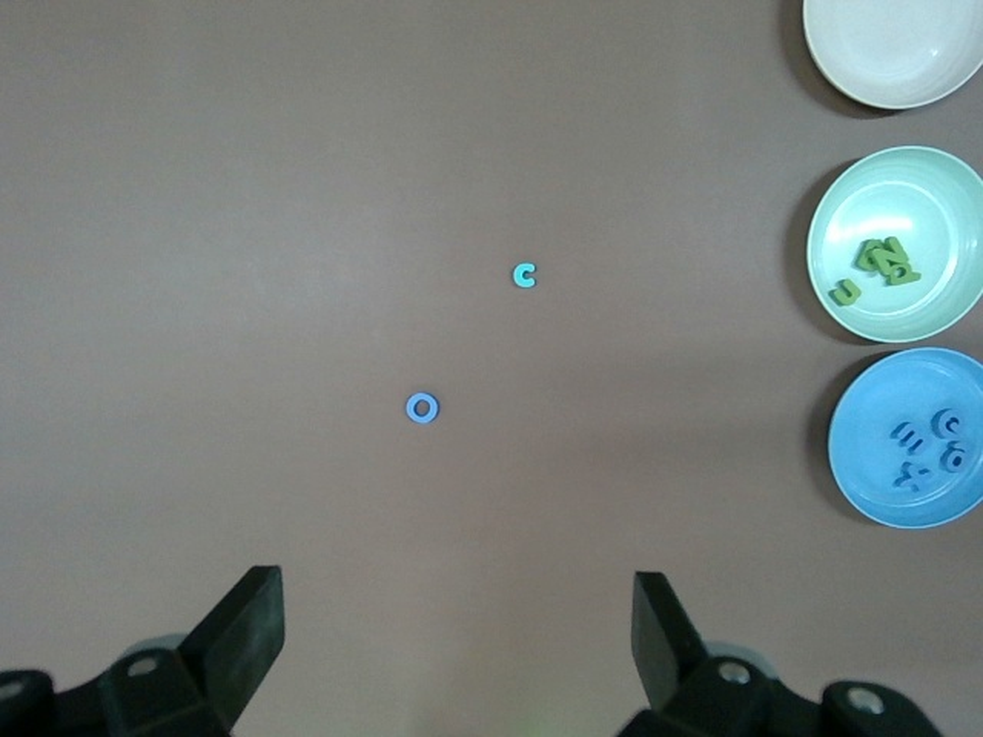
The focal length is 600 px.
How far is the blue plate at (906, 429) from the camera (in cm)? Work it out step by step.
True size ≈ 19.3 cm
Edge pixels: (905, 352), (905, 527)
Size in the image = 527 - 352 = 175 px
Distance = focal length * true size / size in the image = 600 * 19.3 / 175 = 66.2 cm
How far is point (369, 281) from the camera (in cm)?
62.2
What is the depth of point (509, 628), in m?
0.674
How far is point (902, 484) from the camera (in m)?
0.654
